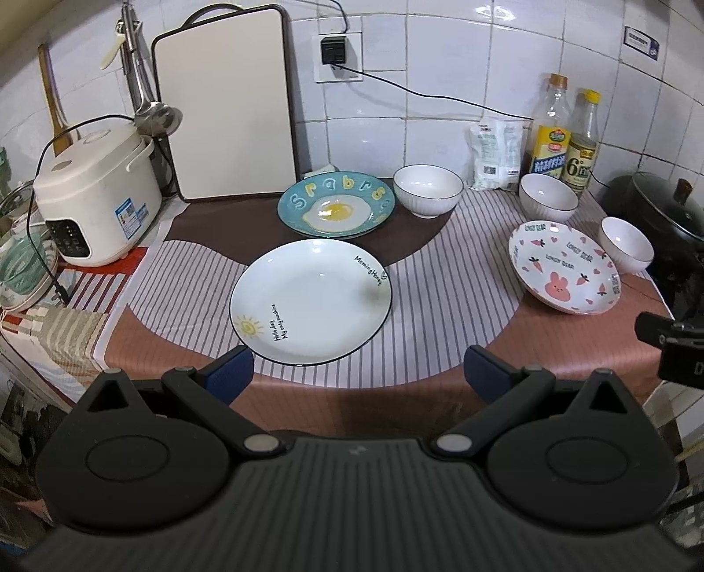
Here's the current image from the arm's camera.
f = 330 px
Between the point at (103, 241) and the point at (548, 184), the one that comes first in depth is the point at (103, 241).
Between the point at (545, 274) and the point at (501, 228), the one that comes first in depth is the point at (545, 274).
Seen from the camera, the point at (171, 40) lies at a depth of 0.419 metres.
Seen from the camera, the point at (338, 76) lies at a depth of 0.500 metres.
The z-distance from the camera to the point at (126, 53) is 0.419 metres.
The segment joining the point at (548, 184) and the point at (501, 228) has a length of 0.156 metres.
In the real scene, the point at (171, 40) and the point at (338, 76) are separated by 0.334 metres, point to point.
